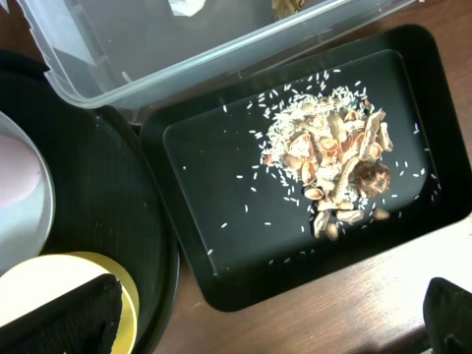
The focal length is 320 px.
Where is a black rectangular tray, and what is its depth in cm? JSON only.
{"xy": [265, 259], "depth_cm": 32.0}
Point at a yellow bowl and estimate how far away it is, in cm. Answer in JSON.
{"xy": [44, 276], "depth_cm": 25.6}
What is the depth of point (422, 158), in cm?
32.8
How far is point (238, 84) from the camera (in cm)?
29.4
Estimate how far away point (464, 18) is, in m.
0.33
